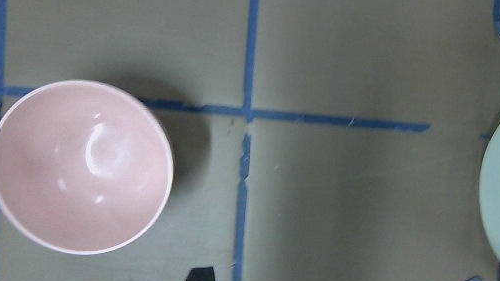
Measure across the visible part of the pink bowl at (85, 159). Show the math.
Real size ≈ 14.6 cm
Edge pixels: (83, 81), (83, 253)
Size in the image = 253 − 81 = 172 px
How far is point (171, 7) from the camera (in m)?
0.451
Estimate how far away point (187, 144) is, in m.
0.459
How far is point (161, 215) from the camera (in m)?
0.461
